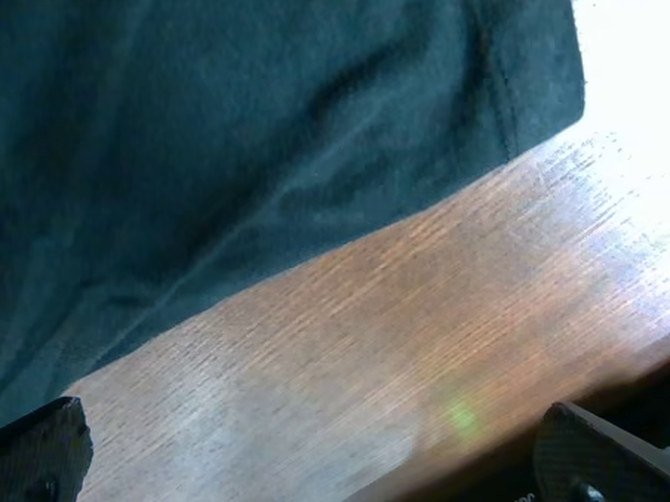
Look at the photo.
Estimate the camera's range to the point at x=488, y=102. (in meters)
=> 0.143 meters.
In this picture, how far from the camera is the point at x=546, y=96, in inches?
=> 5.6 inches.
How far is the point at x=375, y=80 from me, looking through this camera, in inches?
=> 5.4 inches.
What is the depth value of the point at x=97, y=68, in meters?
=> 0.127 meters.
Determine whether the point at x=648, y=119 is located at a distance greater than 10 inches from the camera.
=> No.
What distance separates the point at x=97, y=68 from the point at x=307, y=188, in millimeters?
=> 68 millimeters.
